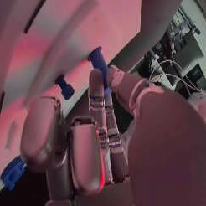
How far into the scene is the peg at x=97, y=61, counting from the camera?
13.6 centimeters.
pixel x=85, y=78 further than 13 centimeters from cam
yep
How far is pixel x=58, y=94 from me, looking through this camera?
About 15.6 centimeters from the camera.
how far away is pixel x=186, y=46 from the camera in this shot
118.7 centimeters or so.
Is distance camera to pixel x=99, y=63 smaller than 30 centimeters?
yep
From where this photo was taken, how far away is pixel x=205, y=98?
Estimated at 34.2 centimeters.
